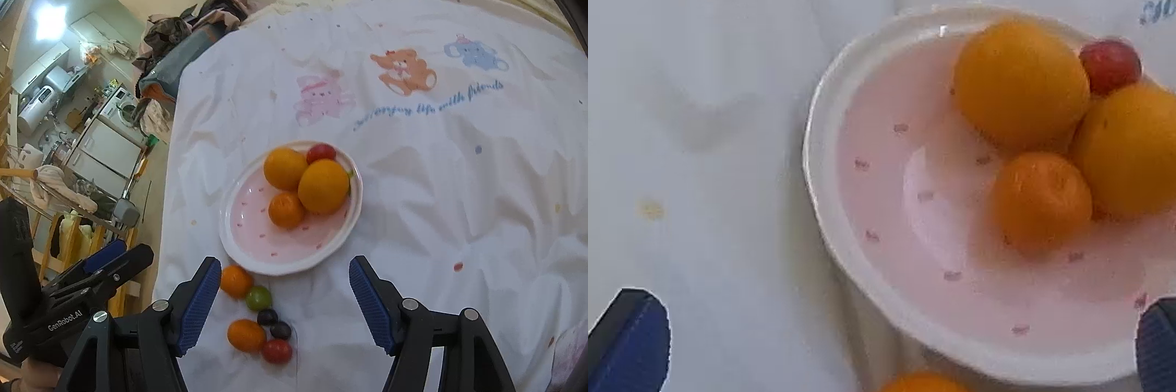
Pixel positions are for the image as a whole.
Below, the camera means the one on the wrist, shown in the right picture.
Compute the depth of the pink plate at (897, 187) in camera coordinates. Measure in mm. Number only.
296

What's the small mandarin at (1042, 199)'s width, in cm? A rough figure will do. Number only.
4

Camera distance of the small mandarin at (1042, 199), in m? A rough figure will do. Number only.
0.27

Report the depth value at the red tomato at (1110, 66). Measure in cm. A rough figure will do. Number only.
31

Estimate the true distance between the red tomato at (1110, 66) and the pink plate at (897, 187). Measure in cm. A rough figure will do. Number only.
12

